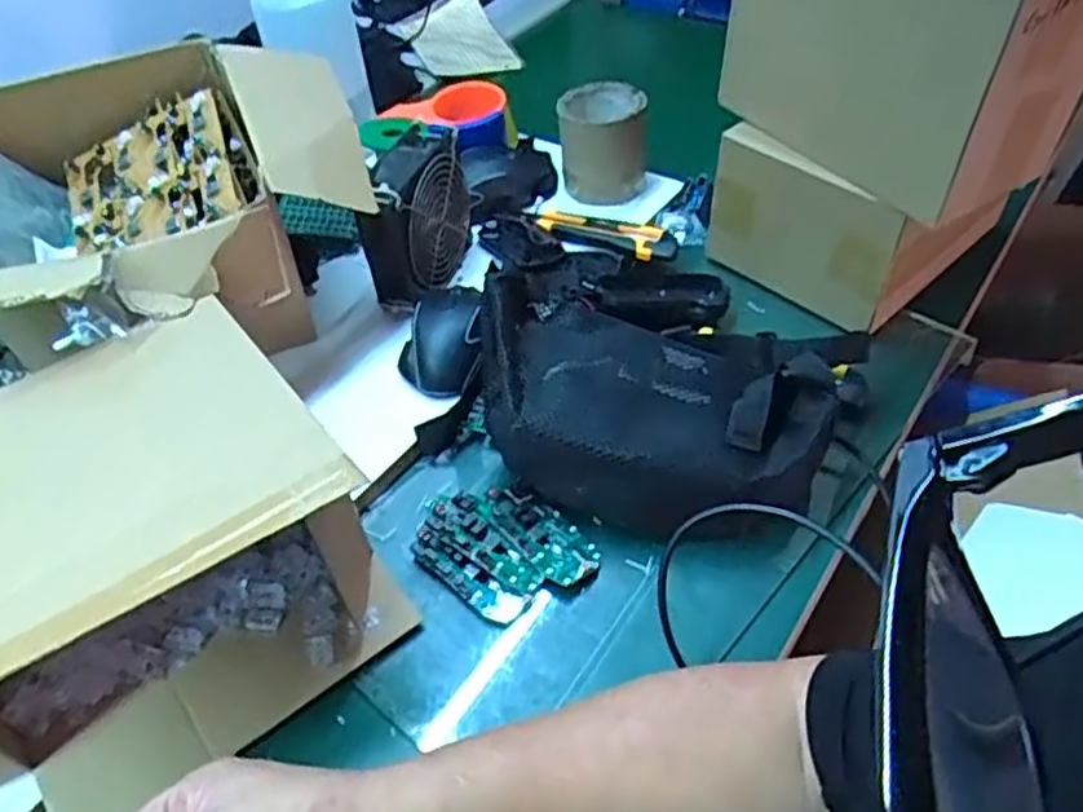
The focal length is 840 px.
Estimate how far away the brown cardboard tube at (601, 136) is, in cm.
82.2
